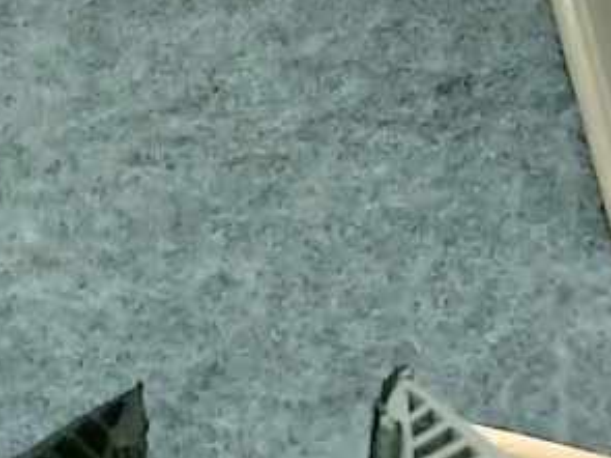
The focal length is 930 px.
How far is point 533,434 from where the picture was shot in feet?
0.552

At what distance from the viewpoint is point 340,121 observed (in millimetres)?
184

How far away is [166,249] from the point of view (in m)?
0.177

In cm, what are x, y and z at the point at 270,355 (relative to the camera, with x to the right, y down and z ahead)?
(-0.6, 2.3, 17.2)

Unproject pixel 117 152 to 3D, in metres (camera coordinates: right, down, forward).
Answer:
(-0.037, -0.015, 0.182)

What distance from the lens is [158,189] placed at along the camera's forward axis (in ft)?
0.591

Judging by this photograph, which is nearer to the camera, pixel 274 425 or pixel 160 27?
pixel 274 425

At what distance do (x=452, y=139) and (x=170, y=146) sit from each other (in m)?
0.054

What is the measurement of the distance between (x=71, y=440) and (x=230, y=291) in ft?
0.200

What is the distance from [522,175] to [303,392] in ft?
0.189

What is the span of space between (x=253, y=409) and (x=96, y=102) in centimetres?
6.8

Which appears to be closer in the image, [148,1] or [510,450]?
[510,450]

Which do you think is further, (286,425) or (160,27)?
(160,27)

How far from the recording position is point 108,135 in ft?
0.601

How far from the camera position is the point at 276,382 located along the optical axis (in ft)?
0.558

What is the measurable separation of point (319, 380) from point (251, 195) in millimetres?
37

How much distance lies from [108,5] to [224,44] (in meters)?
0.026

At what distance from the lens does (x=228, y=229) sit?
0.178 metres

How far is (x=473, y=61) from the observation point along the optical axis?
0.187m

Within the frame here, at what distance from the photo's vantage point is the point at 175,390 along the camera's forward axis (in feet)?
0.557

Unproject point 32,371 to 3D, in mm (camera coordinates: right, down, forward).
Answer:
(-51, 27, 171)
